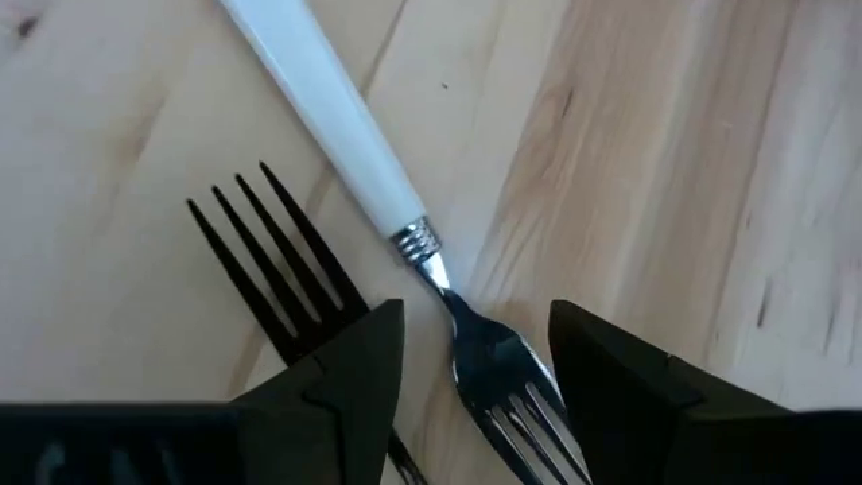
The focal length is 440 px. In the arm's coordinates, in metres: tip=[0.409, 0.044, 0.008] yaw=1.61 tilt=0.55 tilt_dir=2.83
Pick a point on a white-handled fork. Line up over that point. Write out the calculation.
White-handled fork: pixel (330, 128)
Where the gripper would land: (474, 318)
Gap right in the image ≈ -0.037 m
Gap up in the image ≈ 0.045 m
Image right, in the arm's axes = (cos(yaw), sin(yaw)) = (cos(1.61), sin(1.61)) = (-0.039, 0.999)
Image up, in the arm's axes = (-sin(yaw), cos(yaw)) = (-0.999, -0.039)
Move = gap right × image right + gap up × image up = -0.037 × (-0.039, 0.999) + 0.045 × (-0.999, -0.039) = (-0.044, -0.039) m
Target = tip + move = (0.409, 0.044) + (-0.044, -0.039) = (0.365, 0.005) m
Distance to move = √((-0.044)² + (-0.039)²) = 0.059 m
Lined up already (within 0.02 m)? 0.059 ≥ 0.02, so no
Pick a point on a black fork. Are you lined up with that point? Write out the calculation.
Black fork: pixel (270, 263)
Where the gripper would land: (474, 318)
Gap right in the image ≈ -0.051 m
Gap up in the image ≈ 0.013 m
Image right, in the arm's axes = (cos(yaw), sin(yaw)) = (cos(1.61), sin(1.61)) = (-0.039, 0.999)
Image up, in the arm's axes = (-sin(yaw), cos(yaw)) = (-0.999, -0.039)
Move = gap right × image right + gap up × image up = -0.051 × (-0.039, 0.999) + 0.013 × (-0.999, -0.039) = (-0.011, -0.051) m
Target = tip + move = (0.409, 0.044) + (-0.011, -0.051) = (0.398, -0.007) m
Distance to move = √((-0.011)² + (-0.051)²) = 0.052 m
Lined up (within 0.02 m)? 0.052 ≥ 0.02, so no
